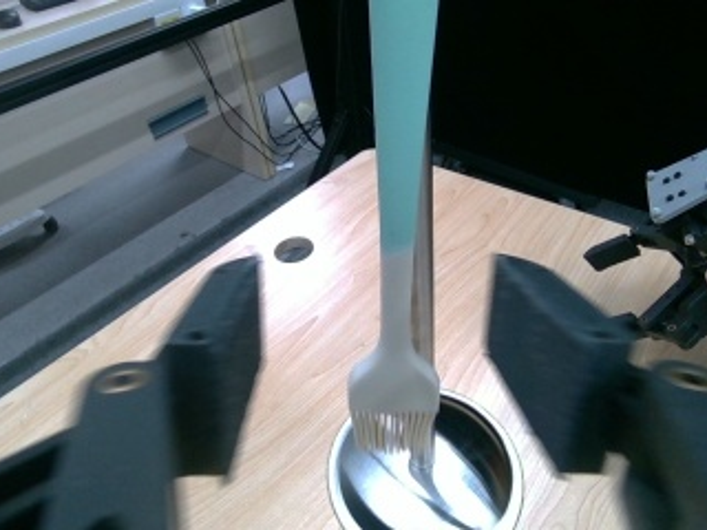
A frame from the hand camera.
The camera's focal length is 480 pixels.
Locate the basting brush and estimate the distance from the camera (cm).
[398, 274], 12.6cm

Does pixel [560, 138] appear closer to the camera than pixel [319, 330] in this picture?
no

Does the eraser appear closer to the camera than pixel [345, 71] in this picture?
not in frame

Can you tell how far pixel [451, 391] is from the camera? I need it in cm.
~41.9cm

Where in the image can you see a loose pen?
not visible

